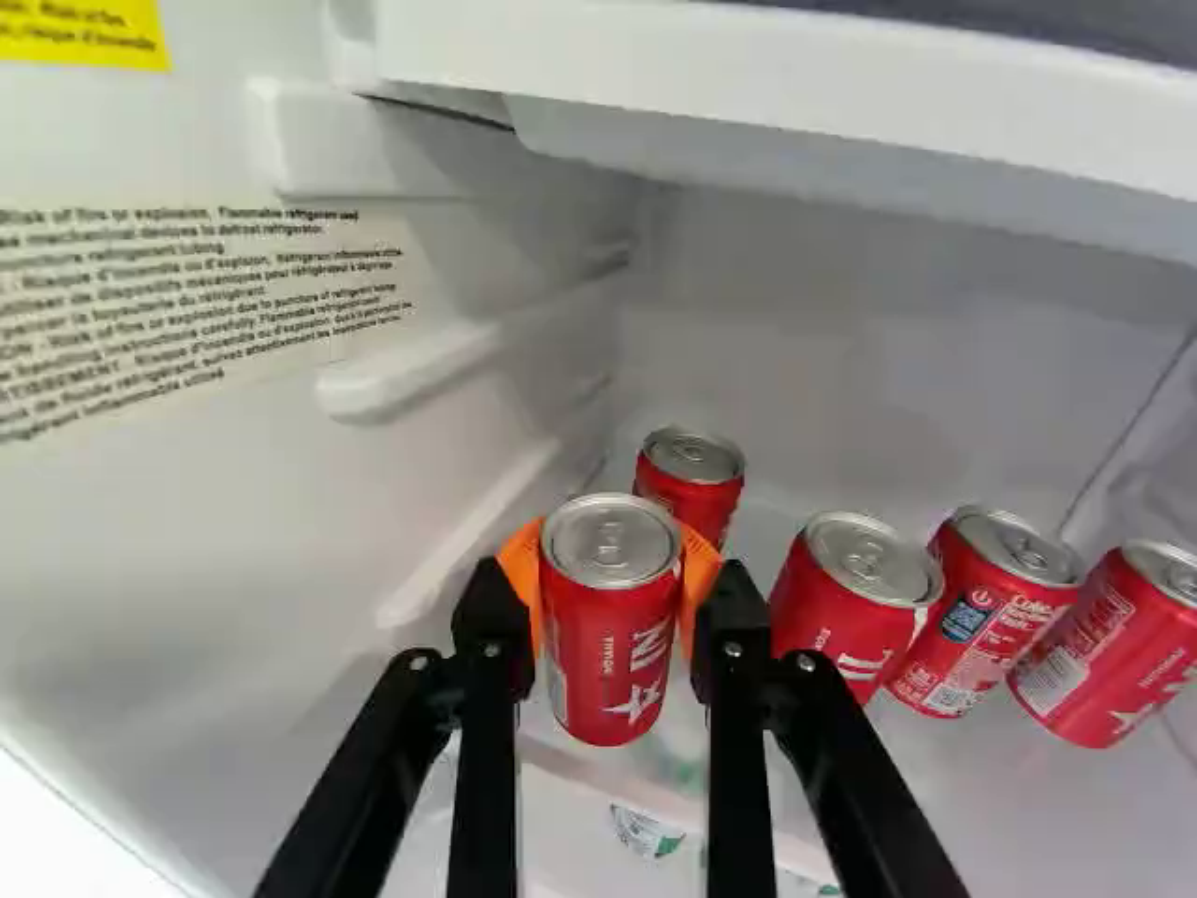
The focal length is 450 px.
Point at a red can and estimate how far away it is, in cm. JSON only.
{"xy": [612, 646], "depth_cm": 16.3}
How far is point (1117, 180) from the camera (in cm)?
6.5
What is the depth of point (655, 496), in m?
0.224
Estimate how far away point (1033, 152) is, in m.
0.067
